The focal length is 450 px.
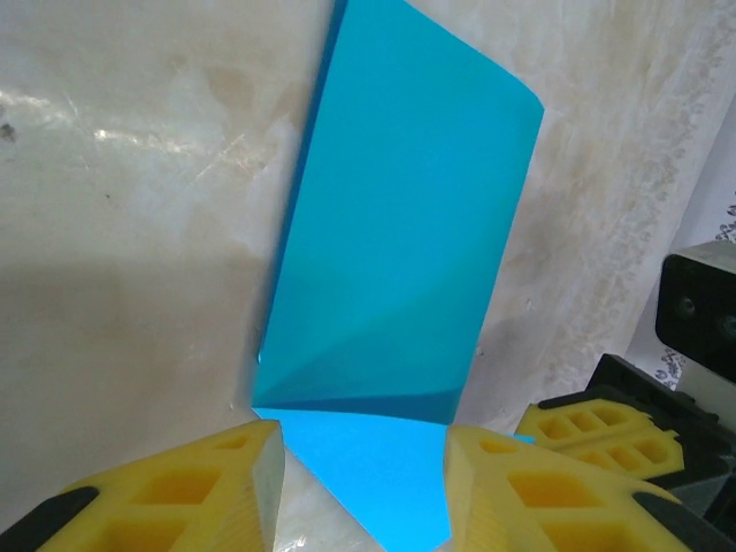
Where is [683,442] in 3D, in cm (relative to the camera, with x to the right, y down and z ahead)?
(11.2, 5.6, 15.5)

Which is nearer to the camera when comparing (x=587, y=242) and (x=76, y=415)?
(x=76, y=415)

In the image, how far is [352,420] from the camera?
0.457 feet

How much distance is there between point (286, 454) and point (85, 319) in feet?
0.252

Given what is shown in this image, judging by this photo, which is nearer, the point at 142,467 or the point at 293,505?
the point at 142,467

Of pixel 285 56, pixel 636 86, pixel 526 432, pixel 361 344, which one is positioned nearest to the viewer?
pixel 285 56

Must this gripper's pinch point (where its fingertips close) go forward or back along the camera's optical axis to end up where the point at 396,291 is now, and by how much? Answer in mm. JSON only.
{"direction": "forward", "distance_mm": 45}

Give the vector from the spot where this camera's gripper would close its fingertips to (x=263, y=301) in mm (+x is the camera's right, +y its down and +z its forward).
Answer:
(-24, -29, 15)

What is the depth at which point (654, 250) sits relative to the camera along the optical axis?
0.497m

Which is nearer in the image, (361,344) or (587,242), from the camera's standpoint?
(361,344)

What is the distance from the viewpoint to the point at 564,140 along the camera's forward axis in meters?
0.207

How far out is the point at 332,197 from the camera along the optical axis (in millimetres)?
108

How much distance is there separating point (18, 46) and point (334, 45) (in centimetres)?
5.7

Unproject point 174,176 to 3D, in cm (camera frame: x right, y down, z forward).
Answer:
(-3.4, -1.9, 8.2)

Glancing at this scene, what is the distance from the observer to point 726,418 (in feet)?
0.581

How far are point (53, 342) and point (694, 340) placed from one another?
0.681 ft

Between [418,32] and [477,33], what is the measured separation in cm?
3.2

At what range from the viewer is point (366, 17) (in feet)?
0.326

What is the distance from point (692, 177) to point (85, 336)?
2.069 feet

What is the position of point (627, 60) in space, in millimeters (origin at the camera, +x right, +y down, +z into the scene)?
(138, -114, 231)

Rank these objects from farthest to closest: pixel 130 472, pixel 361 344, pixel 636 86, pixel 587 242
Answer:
pixel 587 242
pixel 636 86
pixel 361 344
pixel 130 472

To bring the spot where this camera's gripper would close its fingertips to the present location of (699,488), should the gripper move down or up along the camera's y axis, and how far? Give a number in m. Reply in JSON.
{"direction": "down", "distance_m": 0.031}

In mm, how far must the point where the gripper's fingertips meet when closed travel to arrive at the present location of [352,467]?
57

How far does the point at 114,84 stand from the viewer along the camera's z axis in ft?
0.231

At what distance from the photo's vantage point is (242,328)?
10.7 cm

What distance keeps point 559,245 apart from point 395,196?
16.5cm

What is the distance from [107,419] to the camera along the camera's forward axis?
8.9 cm
